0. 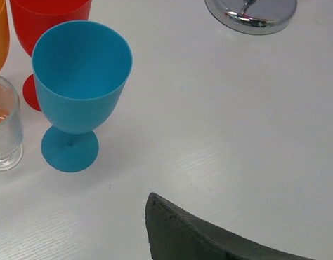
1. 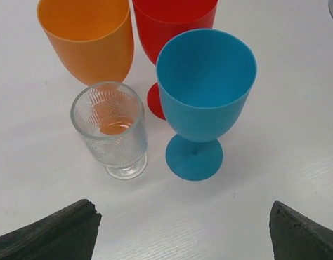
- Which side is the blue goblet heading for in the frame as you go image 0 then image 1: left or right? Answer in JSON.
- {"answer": "right"}
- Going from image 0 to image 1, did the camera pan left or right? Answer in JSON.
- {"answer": "left"}
